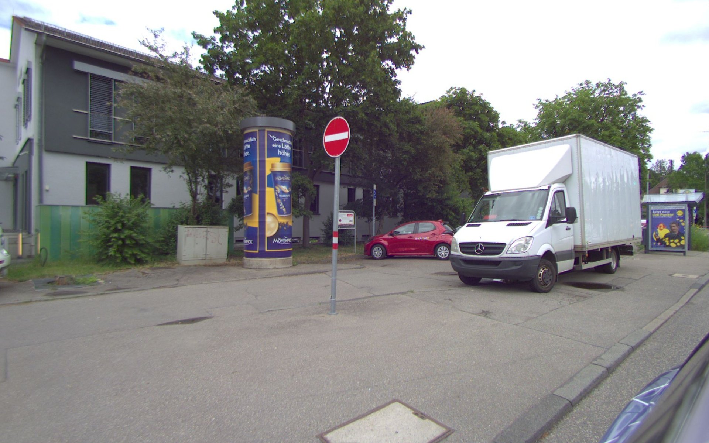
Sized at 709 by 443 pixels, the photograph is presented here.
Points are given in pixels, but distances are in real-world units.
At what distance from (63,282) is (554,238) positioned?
10.6 metres

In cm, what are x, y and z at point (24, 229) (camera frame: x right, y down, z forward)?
(-1249, 44, 1407)

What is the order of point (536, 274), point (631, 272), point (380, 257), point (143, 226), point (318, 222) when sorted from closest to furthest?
point (536, 274) → point (631, 272) → point (143, 226) → point (380, 257) → point (318, 222)

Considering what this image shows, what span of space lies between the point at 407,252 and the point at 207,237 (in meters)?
7.23

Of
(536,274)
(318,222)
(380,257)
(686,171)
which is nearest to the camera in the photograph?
(536,274)

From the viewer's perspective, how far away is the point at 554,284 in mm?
7490

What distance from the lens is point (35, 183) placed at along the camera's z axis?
12977mm

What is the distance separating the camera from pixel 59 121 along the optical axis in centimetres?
1336

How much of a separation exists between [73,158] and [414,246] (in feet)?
43.3

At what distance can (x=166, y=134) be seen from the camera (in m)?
9.96

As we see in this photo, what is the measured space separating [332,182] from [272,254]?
1316 centimetres

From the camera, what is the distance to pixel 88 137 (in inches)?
547

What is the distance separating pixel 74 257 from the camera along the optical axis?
11.5m

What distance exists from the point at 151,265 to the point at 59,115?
7.47 metres

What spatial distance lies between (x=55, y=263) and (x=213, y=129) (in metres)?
5.73

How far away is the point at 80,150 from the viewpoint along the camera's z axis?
1377 cm

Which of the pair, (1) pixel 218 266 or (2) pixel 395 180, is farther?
(2) pixel 395 180

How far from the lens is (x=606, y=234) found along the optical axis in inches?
359

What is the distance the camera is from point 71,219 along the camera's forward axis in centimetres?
1146

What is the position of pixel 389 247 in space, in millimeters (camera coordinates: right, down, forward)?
(1563, 1157, 14429)

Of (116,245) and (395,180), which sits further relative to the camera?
(395,180)

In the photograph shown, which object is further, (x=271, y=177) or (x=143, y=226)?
(x=143, y=226)

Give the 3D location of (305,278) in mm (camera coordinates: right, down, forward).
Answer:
(-1086, 1441, 8978)
